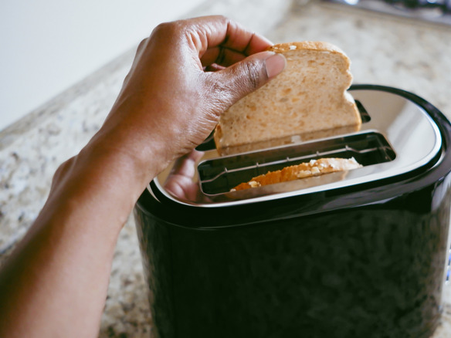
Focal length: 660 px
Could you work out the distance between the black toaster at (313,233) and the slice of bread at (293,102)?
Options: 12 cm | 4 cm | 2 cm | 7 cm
12 cm
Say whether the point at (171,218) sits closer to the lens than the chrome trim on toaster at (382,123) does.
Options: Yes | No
Yes
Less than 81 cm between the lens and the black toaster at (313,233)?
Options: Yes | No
Yes
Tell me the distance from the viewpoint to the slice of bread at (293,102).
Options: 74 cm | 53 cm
53 cm
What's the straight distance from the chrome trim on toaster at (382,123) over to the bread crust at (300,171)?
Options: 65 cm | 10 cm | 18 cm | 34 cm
10 cm
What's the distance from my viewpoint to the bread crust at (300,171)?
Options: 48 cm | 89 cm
48 cm
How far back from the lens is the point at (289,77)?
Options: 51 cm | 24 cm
51 cm
